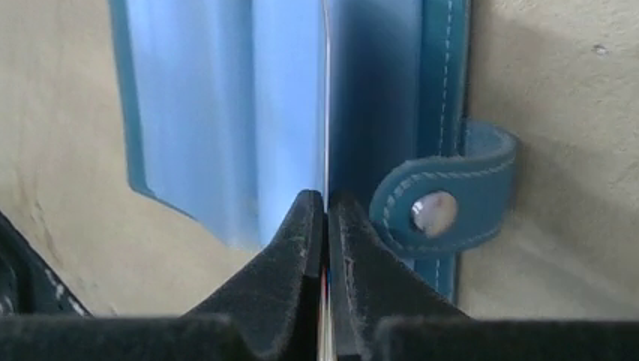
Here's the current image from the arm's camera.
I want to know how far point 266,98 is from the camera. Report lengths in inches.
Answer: roughly 7.7 inches
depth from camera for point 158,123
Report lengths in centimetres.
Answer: roughly 24.6 centimetres
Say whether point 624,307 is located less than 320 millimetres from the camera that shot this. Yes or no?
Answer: yes
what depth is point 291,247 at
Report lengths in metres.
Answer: roughly 0.105 metres
